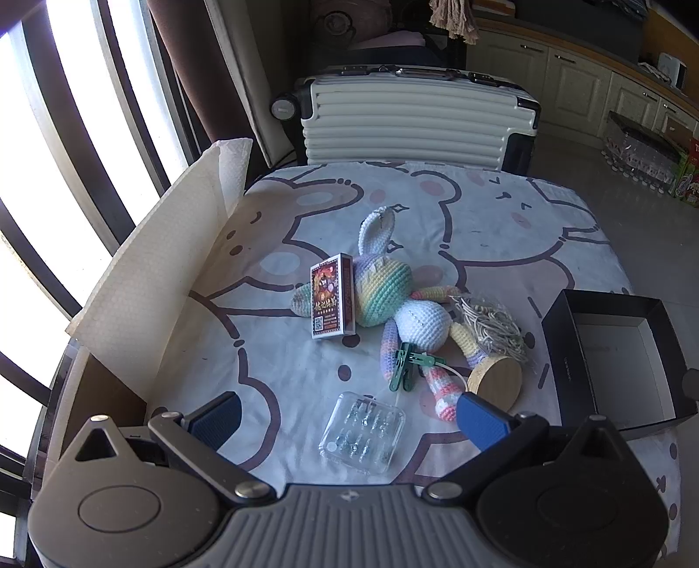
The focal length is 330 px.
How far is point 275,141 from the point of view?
68.8 cm

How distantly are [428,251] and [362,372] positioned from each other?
0.20 m

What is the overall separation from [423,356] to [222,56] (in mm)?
727

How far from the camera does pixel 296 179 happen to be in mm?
608

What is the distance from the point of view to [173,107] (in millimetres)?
626

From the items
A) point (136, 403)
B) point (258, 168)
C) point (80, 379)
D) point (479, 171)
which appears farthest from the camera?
point (258, 168)

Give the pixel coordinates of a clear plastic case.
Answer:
(362,432)

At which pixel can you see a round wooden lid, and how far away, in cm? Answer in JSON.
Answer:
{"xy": [495, 378], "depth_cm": 29.7}

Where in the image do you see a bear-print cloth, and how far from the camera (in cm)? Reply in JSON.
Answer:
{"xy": [480, 227], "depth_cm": 46.2}

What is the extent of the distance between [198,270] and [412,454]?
431 millimetres

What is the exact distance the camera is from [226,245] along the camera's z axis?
539 millimetres

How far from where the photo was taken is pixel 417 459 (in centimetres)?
29.9

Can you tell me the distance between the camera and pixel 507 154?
0.56 metres

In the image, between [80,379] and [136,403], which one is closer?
[80,379]

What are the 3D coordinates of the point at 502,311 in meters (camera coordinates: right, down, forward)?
(0.184, -0.015, 0.368)

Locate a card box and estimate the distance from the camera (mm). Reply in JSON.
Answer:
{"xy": [331, 301], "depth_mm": 373}

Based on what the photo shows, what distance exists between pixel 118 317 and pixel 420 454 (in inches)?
14.47

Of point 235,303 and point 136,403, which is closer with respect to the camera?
point 136,403

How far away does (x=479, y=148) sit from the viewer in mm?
560

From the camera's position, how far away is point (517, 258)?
418 millimetres

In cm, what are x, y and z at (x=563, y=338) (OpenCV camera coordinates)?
(23.5, 1.6, 30.8)

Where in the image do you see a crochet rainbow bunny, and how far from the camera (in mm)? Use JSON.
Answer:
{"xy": [396, 301], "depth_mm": 356}

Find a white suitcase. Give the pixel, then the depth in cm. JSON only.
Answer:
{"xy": [411, 118], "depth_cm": 51.4}
